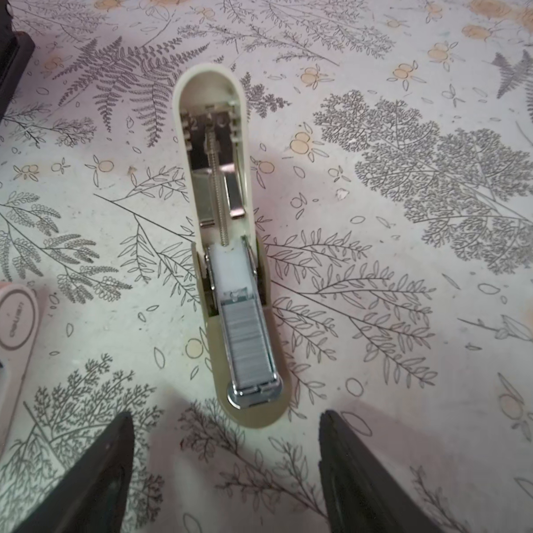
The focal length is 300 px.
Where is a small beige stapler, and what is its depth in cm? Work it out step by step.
Position in the image: (209, 101)
Endpoints: (201, 64), (258, 427)
Size in the image = sqrt((258 - 201)^2 + (427 - 64)^2) = 367 px
Actual size ≈ 10.7 cm
Depth = focal length * actual size / size in the image = 300 * 10.7 / 367 = 8.7 cm
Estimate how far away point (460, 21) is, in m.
0.225
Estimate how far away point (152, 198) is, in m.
0.155
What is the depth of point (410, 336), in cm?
12.1
